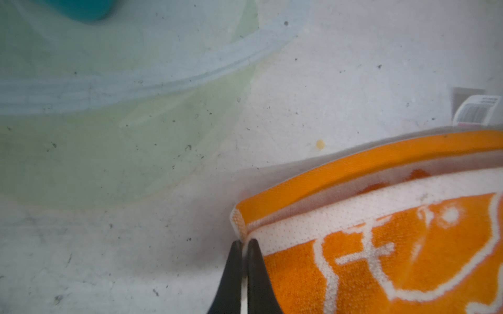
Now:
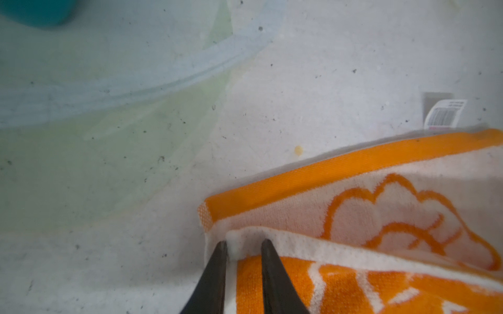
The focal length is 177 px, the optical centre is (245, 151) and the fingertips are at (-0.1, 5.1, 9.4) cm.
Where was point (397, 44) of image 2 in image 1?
[425, 39]
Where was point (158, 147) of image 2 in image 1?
[185, 137]
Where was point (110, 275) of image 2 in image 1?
[139, 254]
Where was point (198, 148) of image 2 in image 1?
[223, 138]
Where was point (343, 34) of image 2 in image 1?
[369, 30]
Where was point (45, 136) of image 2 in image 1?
[85, 122]
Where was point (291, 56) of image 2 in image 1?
[316, 51]
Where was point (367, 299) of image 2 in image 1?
[382, 289]
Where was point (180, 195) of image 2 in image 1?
[205, 182]
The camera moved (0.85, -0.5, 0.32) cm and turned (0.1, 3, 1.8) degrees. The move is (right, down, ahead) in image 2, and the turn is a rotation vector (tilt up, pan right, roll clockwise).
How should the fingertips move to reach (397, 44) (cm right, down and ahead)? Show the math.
Match in image 1: (425, 39)
Lens distortion: small
Without the rotation = (425, 39) rotated by (-0.1, -3, -1.8) degrees = (404, 40)
Parallax in x = 404 - 397 = 7 px, too small to triangulate
Depth by eye: about 13.4 cm
Right of the camera: about 11.6 cm
Down from the camera: about -7.6 cm
From the fingertips = (right, down, depth) - fingertips = (11.6, -7.6, 13.4) - (-0.1, 5.1, 9.4) = (11.7, -12.7, 4.0) cm
Between the fingers? no
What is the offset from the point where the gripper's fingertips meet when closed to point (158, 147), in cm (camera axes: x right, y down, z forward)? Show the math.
Match in image 1: (185, 137)
Lens distortion: small
Without the rotation = (185, 137) rotated by (-0.1, -3, -1.8) degrees = (174, 139)
Parallax in x = 174 - 158 = 16 px
Pixels from centre = 174 - 245 = -71 px
Depth = (focal length * move right - pixels from centre * move ahead) / parallax = (177 * 0.85 - (-71) * 0.32) / 16 = (150.45 - (-22.72)) / 16 = 173.17 / 16 = 10.8 cm
Right of the camera = (x - centre x) * depth / focal length = (158 - 245) * 10.8 / 177 = -5.3 cm
Down from the camera = (y - centre y) * depth / focal length = (147 - 151) * 10.8 / 177 = -0.2 cm
From the fingertips = (right, down, depth) - fingertips = (-5.3, -0.2, 10.8) - (-0.1, 5.1, 9.4) = (-5.2, -5.3, 1.4) cm
Between the fingers? no
